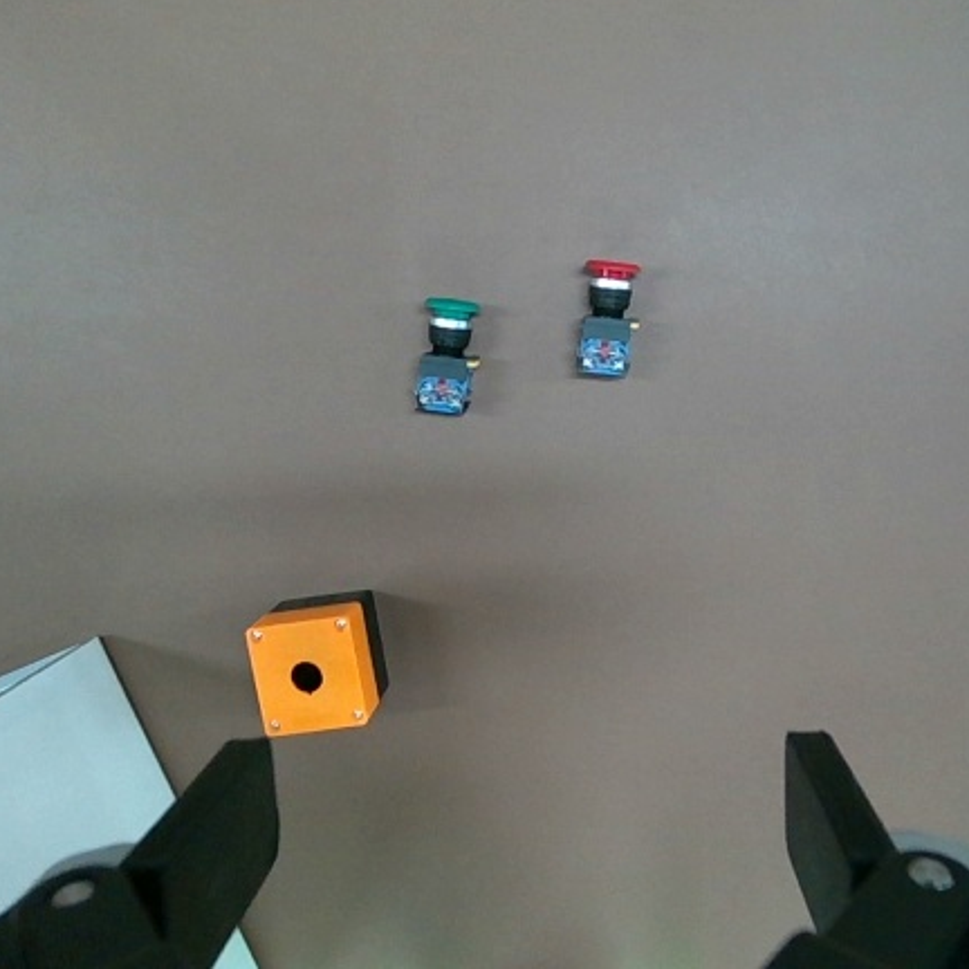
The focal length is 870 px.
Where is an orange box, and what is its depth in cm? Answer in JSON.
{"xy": [317, 653], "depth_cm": 58.7}
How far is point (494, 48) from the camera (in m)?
0.60
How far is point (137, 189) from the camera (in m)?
0.61
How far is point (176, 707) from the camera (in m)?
0.66
